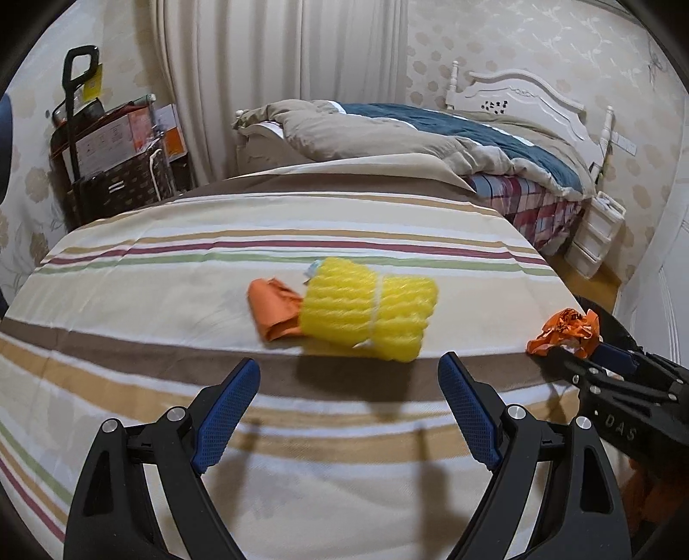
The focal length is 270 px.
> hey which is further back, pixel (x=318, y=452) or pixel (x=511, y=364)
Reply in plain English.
Pixel (x=511, y=364) lies farther out.
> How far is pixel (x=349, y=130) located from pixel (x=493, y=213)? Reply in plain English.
About 36.1 centimeters, straight-line.
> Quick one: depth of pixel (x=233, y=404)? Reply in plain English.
About 8.7 centimeters.
